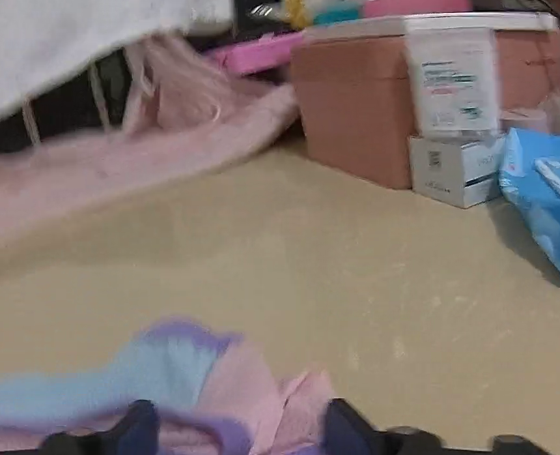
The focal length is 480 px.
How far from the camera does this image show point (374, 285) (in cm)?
29.3

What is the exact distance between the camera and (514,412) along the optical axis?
0.177 meters

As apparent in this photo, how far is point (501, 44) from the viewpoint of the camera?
38.2cm

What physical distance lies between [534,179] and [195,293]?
253 mm

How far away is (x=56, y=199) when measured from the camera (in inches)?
24.36

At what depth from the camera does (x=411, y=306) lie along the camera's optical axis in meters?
0.265

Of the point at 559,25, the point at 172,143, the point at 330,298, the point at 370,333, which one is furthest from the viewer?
the point at 172,143

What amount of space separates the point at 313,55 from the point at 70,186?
0.404 metres

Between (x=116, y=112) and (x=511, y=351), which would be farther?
(x=116, y=112)

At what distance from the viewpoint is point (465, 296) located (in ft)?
0.866

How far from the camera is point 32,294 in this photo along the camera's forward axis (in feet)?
1.228

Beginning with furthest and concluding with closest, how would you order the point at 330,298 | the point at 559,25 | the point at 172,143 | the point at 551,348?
the point at 172,143 → the point at 559,25 → the point at 330,298 → the point at 551,348

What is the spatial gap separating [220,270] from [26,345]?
5.86 inches

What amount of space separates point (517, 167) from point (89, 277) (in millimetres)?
352

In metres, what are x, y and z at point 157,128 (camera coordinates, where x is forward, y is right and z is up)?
(0.809, -0.205, 0.173)

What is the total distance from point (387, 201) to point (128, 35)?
515mm

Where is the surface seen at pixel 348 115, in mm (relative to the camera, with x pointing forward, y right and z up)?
(458, 65, 107)

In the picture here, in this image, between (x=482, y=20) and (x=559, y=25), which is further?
(x=559, y=25)

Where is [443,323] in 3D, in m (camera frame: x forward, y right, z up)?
(0.245, 0.086, -0.048)

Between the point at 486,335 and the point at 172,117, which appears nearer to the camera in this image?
the point at 486,335

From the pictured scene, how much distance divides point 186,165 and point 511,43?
0.406 m

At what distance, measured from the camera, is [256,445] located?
0.500 feet

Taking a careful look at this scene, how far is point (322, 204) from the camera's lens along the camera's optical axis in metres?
0.432
